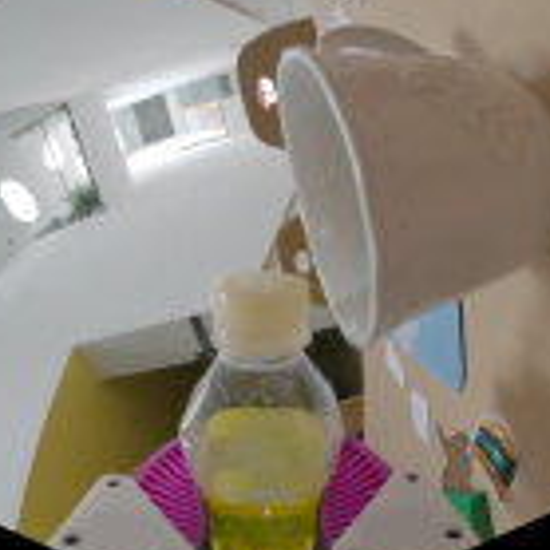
Prompt: Could you tell me how far apart the surface at (207, 17) and the surface at (1, 176) really are? Reply in plain English.
Response: About 5.87 metres apart.

Prompt: From where this photo was taken, how far away is the surface at (124, 263)? Reply in plain English.
Response: 4.69 metres from the camera.

Prompt: I want the one farther from the camera, the surface at (350, 425) or the surface at (41, 85). Reply in plain English.
Response: The surface at (41, 85) is deeper.

Prompt: Compare the surface at (128, 425) with the surface at (1, 176): which one is closer to the camera? Reply in plain English.
Response: It's the surface at (128, 425).

